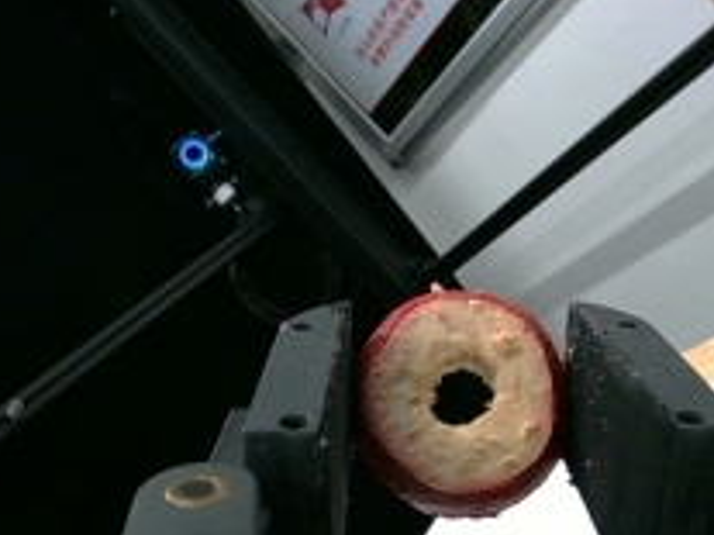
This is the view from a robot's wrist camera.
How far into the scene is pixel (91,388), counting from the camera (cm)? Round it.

120

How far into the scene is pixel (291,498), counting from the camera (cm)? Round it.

7

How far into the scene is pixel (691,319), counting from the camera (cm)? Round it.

142

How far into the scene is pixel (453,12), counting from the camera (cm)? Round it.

136

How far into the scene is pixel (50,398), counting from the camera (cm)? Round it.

115

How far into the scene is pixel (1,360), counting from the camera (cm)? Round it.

116

